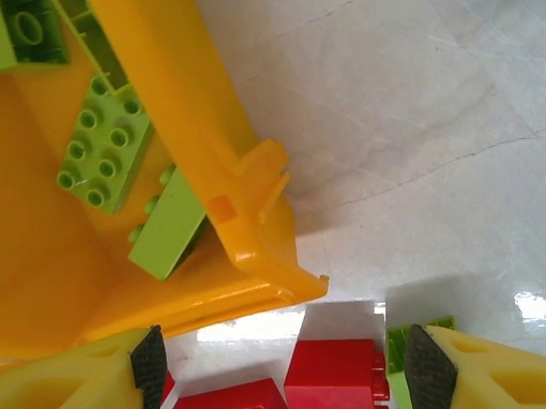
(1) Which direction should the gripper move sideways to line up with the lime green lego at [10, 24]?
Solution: left
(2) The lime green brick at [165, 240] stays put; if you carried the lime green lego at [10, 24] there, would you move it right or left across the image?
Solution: right
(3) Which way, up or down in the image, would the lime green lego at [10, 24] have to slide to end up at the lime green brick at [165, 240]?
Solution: down
